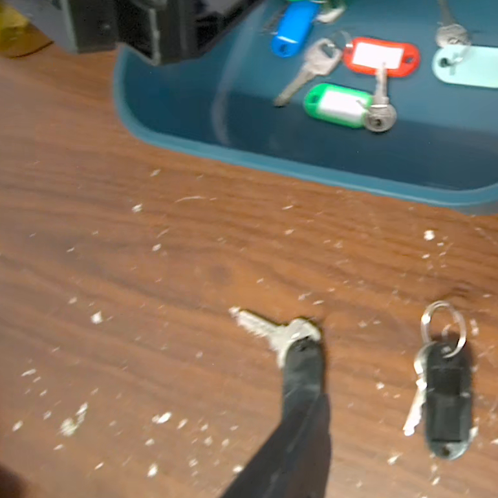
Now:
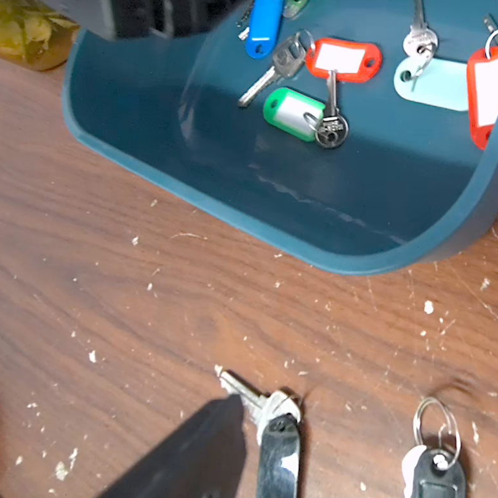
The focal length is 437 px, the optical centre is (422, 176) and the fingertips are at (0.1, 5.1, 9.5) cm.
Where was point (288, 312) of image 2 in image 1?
[300, 254]
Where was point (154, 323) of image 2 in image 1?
[163, 279]
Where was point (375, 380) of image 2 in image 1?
[386, 299]
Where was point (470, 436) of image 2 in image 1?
[470, 330]
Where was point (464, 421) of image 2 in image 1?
[465, 319]
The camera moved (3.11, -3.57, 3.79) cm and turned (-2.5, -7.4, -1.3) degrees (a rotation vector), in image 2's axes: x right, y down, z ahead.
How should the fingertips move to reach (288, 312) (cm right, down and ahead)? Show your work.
Match in image 1: (300, 254)
Lens distortion: small
Corrected for the turn = (300, 254) rotated by (2.5, 7.4, 1.3) degrees = (358, 231)
Disparity in y = 231 − 312 = -81 px
Pixels from centre = 231 − 176 = 55 px
Depth = (focal length × move down − pixels from centre × move ahead) / disparity = (437 × (-3.57) − 55 × 3.79) / (-81) = (-1560.09 − 208.45) / (-81) = -1768.54 / (-81) = 21.8 cm
Right of the camera ≈ -6.8 cm
Down from the camera ≈ 6.4 cm
From the fingertips = (right, down, depth) − fingertips = (-6.8, 6.4, 21.8) − (0.1, 5.1, 9.5) = (-6.9, 1.3, 12.3) cm
Between the fingers? no
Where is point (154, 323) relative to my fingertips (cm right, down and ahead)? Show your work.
Match in image 1: (163, 279)
Lens distortion: small
Corrected for the turn = (163, 279) rotated by (2.5, 7.4, 1.3) degrees = (234, 248)
Disparity in x = 234 − 154 = 80 px
Pixels from centre = 234 − 422 = -188 px
Depth = (focal length × move right − pixels from centre × move ahead) / disparity = (437 × 3.11 − (-188) × 3.79) / 80 = (1359.07 − (-712.52)) / 80 = 2071.59 / 80 = 25.9 cm
Right of the camera ≈ -16.0 cm
Down from the camera ≈ 8.2 cm
From the fingertips = (right, down, depth) − fingertips = (-16.0, 8.2, 25.9) − (0.1, 5.1, 9.5) = (-16.1, 3.1, 16.4) cm
Between the fingers? no
